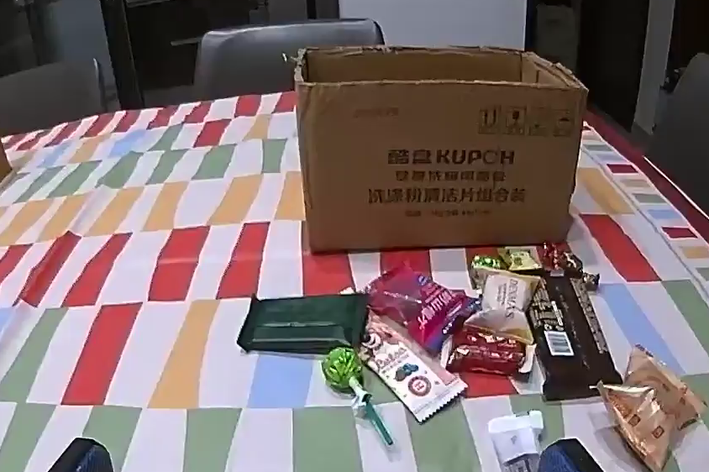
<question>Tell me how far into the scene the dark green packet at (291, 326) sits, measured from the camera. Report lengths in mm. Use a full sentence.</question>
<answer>Along the camera's viewing axis, the dark green packet at (291, 326) is 361 millimeters out.</answer>
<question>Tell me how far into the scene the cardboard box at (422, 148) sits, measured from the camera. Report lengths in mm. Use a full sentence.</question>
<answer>Along the camera's viewing axis, the cardboard box at (422, 148) is 381 millimeters out.</answer>
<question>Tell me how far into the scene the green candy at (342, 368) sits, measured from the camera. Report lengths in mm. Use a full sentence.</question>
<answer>Along the camera's viewing axis, the green candy at (342, 368) is 317 millimeters out.</answer>
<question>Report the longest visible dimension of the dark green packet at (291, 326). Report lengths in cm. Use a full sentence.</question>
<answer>Measured end to end, the dark green packet at (291, 326) is approximately 8.8 centimeters.</answer>
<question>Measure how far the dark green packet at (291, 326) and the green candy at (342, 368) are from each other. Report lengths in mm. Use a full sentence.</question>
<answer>A string stretched from the dark green packet at (291, 326) to the green candy at (342, 368) would measure 60 millimeters.</answer>
